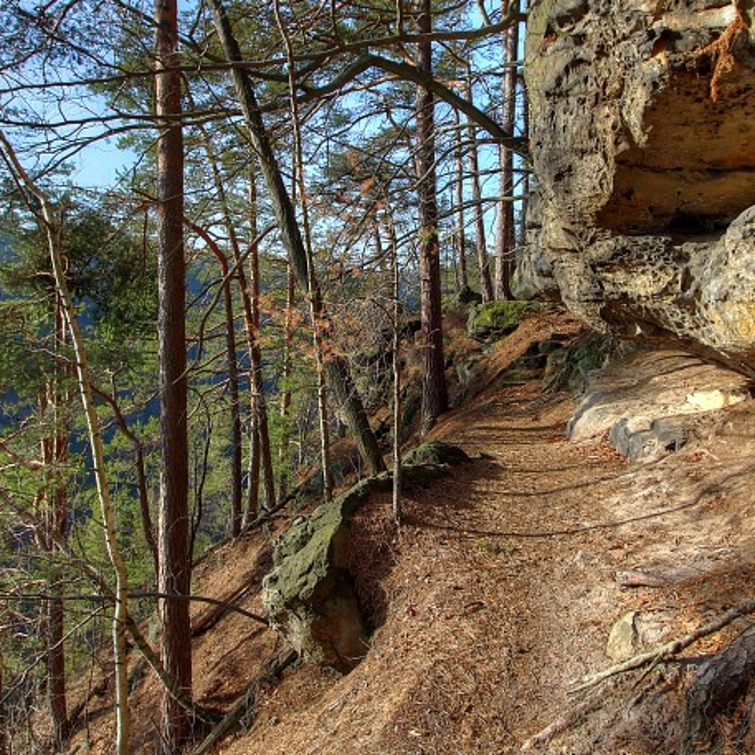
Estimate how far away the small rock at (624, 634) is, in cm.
418.4
